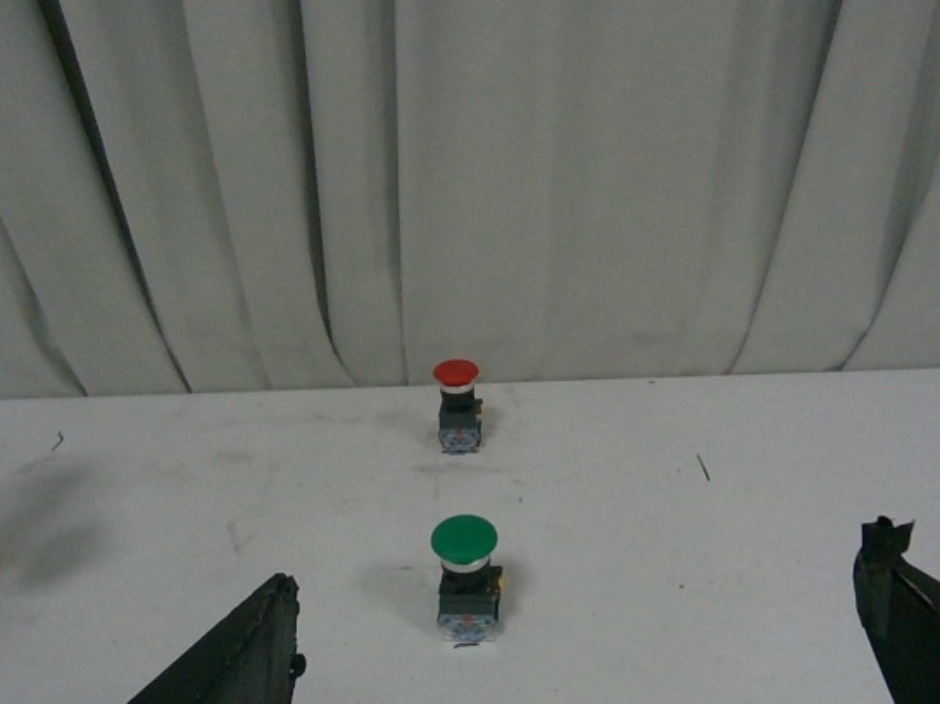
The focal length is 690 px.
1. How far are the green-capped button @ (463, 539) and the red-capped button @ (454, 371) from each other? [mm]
roughly 218mm
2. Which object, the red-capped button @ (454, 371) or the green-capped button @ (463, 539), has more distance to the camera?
the red-capped button
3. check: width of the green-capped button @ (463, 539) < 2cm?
no
